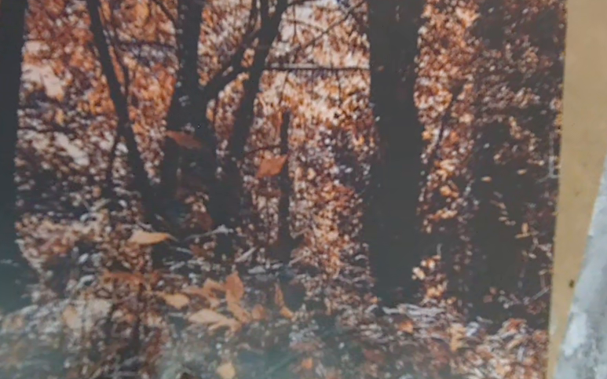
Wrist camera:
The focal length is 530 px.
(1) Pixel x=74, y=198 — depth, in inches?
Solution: 4.0 in.
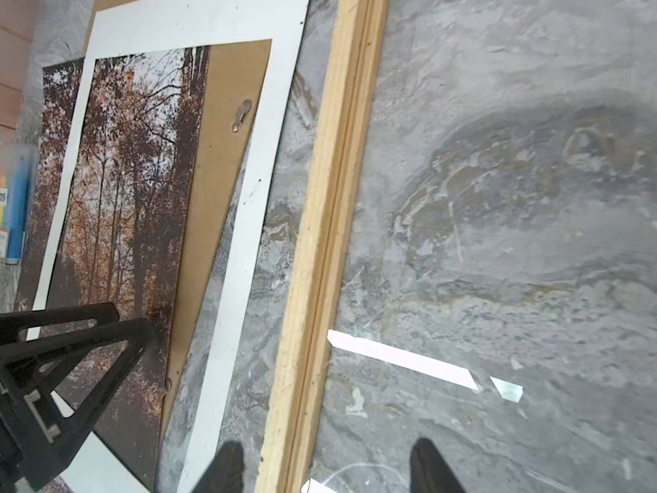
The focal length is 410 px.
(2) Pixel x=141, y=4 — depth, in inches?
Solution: 14.5 in.
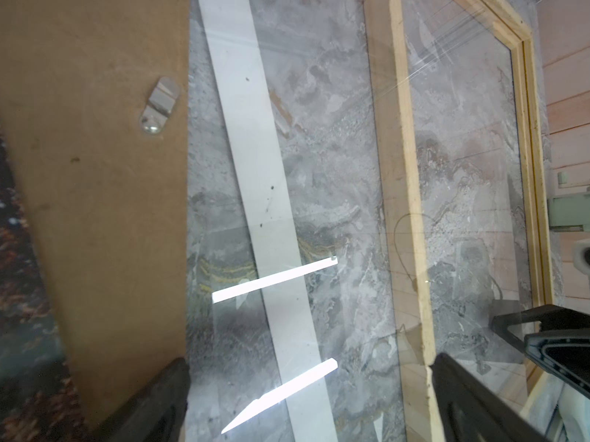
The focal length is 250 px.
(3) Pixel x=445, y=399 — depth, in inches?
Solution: 3.2 in.
